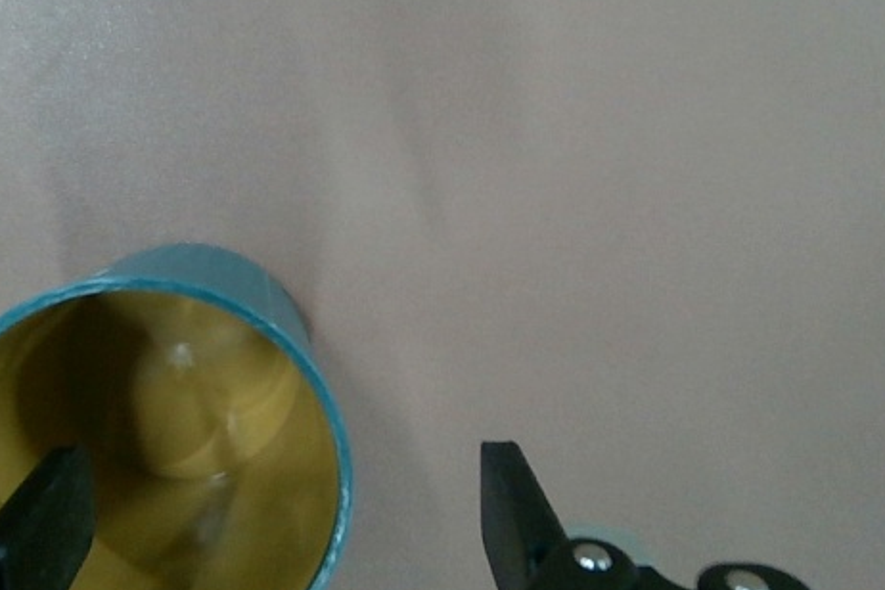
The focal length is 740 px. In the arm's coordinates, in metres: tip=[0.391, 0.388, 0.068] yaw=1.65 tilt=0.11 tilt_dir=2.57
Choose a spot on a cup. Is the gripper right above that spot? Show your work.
Cup: at (129, 439)
Going straight down, the gripper lands at: (283, 387)
Offset right in the picture ≈ -0.045 m
Offset up in the picture ≈ -0.014 m
Picture right, in the arm's axes = (cos(yaw), sin(yaw)) = (cos(1.65), sin(1.65)) = (-0.079, 0.997)
Picture up, in the arm's axes = (-sin(yaw), cos(yaw)) = (-0.997, -0.079)
Move = offset right * picture right + offset up * picture up = -0.045 * (-0.079, 0.997) + (-0.014) * (-0.997, -0.079) = (0.018, -0.044) m
New position = tip + move = (0.391, 0.388) + (0.018, -0.044) = (0.409, 0.344) m
Length of the move = sqrt(0.018^2 + (-0.044)^2) = 0.048 m
Lined up (within 0.02 m)? 0.048 >= 0.02, so no
